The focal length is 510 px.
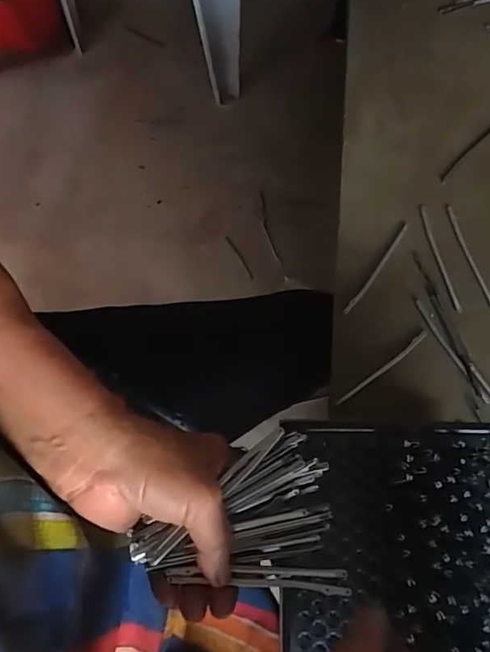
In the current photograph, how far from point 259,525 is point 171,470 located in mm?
70

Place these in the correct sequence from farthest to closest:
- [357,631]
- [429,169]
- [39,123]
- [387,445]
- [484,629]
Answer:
[39,123] > [429,169] > [387,445] > [484,629] > [357,631]

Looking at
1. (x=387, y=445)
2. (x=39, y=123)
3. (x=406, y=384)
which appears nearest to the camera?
(x=387, y=445)

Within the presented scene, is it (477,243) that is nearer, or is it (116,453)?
(116,453)

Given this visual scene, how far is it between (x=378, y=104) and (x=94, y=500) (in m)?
0.45

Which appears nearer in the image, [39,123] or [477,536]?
[477,536]

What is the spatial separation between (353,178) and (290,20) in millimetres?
830

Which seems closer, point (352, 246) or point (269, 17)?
point (352, 246)

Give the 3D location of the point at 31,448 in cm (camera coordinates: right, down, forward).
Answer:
(-11.5, 6.6, 27.9)

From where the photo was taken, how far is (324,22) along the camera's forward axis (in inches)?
42.66

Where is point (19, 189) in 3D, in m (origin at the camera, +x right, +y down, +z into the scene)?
(-0.460, -0.278, 1.048)

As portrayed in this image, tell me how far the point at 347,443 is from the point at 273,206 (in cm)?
77.1

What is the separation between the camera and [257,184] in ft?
3.50

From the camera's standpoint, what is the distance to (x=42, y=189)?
1.03 metres

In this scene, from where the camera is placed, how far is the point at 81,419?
273mm

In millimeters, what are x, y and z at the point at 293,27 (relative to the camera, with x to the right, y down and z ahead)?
(108, -667, 1131)

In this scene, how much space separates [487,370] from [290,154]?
2.462 ft

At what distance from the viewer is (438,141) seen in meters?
0.51

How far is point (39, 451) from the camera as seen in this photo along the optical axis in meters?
0.28

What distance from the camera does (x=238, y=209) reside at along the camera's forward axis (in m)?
1.05

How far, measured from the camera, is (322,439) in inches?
13.83

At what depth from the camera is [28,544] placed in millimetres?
259

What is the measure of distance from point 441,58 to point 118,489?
53.2 centimetres
